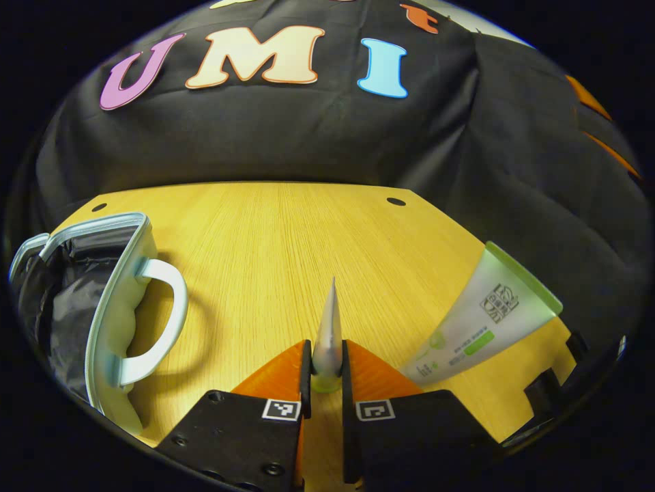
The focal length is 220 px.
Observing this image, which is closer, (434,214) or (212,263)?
(212,263)

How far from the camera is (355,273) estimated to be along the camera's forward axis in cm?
29.0

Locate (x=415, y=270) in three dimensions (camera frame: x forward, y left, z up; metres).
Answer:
(0.316, -0.136, -0.042)

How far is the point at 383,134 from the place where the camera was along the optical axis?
523 millimetres

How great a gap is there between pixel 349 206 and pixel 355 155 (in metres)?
0.206

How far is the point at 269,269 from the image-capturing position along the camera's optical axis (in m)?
0.270

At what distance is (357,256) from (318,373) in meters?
0.233

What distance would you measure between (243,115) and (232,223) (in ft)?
1.084

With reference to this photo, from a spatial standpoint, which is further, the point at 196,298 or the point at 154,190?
the point at 154,190

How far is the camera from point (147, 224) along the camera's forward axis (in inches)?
7.55

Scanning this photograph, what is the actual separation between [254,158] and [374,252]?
0.416 metres

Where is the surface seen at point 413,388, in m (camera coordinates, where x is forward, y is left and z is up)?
(0.076, -0.040, -0.076)

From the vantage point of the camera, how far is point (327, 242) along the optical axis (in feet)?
1.121

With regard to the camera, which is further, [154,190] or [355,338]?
[154,190]

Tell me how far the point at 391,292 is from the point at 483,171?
1.796 feet

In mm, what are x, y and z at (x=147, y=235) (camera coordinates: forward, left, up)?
(193, 212, 16)

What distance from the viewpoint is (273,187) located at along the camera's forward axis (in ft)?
1.708

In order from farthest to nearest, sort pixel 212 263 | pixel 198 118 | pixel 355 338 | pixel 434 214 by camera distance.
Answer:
pixel 434 214, pixel 198 118, pixel 212 263, pixel 355 338

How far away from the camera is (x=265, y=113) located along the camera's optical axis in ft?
1.406

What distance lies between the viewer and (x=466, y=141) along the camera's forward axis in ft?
1.760

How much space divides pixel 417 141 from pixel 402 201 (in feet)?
0.771

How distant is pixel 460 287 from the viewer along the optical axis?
295 mm

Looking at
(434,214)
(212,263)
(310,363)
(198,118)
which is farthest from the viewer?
(434,214)
